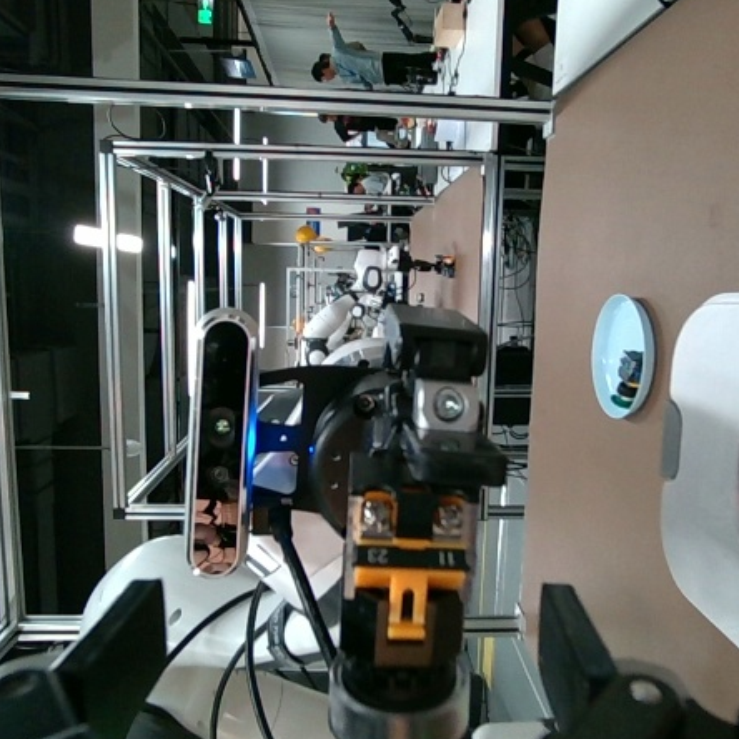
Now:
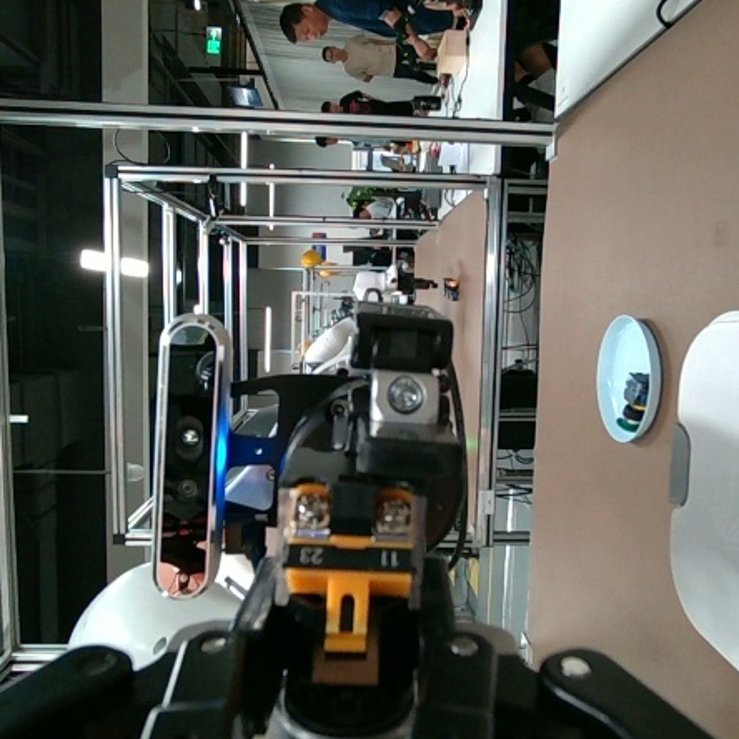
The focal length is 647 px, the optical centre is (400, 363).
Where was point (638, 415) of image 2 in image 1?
[631, 392]
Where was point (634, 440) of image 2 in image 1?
[628, 416]
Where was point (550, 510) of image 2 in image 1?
[545, 486]
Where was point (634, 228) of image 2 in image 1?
[631, 208]
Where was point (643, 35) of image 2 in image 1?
[642, 14]
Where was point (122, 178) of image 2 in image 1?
[117, 154]
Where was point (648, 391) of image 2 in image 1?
[641, 369]
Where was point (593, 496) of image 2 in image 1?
[586, 471]
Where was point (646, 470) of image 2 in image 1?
[639, 445]
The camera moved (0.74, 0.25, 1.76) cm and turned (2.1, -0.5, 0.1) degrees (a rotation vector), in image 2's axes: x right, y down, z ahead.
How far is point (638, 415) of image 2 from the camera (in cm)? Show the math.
Match in image 1: (631, 392)
Lens distortion: small
Corrected for the turn = (631, 392) rotated by (-2.1, 0.5, -0.1) degrees = (638, 416)
Parallax in y = 416 - 415 = 1 px, too small to triangulate
Depth by eye ~ 88.6 cm
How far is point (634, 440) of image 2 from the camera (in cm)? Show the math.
Match in image 1: (628, 416)
Lens distortion: small
Corrected for the turn = (628, 416) rotated by (-2.1, 0.5, -0.1) degrees = (635, 440)
Parallax in x = 635 - 634 = 1 px, too small to triangulate
Depth by eye ~ 92.7 cm
